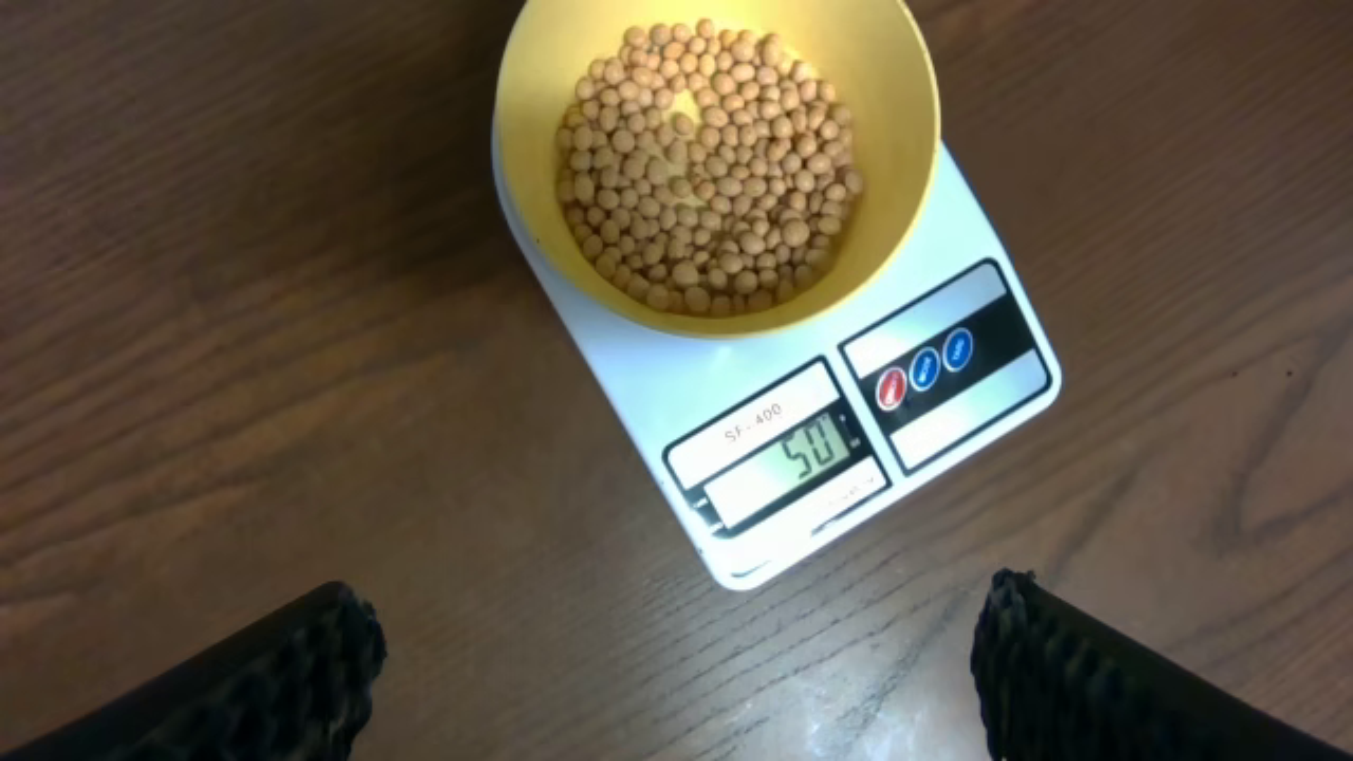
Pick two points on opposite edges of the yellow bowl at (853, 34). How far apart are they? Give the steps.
Real size ~ 11.8 cm
Edges: (504, 169), (933, 169)
Apparent size = 933 - 504 = 429 px
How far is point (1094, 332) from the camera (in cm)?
27.5
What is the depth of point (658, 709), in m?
0.26
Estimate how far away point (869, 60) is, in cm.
21.2
